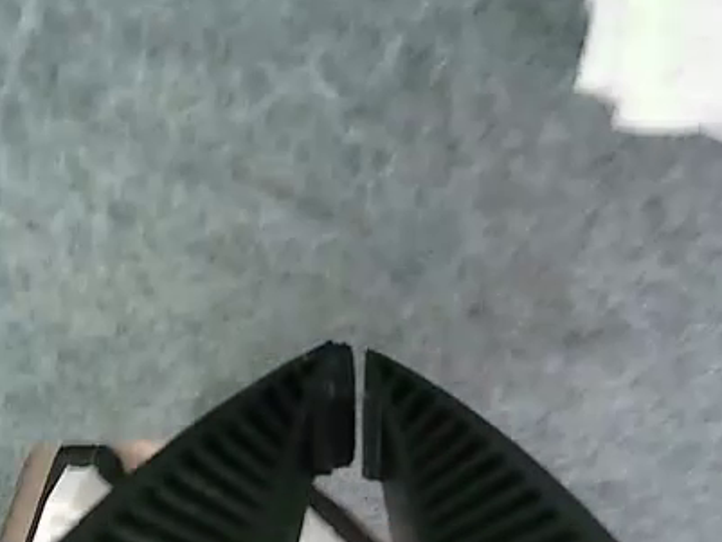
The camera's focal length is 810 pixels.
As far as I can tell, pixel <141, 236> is 222 mm from the camera.
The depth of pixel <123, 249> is 225 mm.
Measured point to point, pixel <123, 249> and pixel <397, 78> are 89 mm apart.
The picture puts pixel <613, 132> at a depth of 193 mm.
